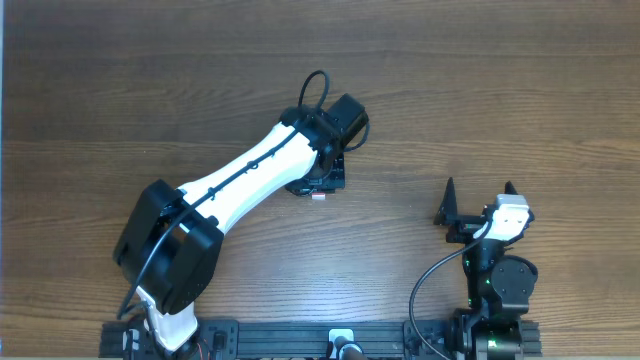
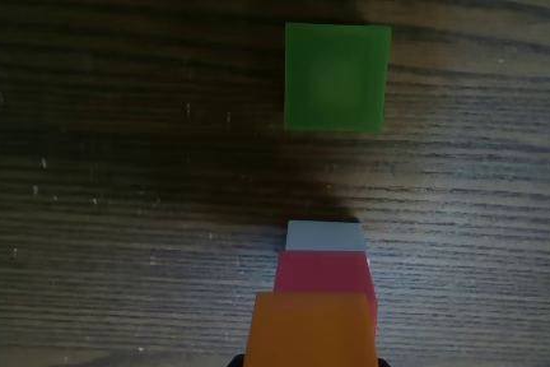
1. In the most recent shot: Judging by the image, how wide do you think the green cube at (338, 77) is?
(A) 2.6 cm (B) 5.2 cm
A
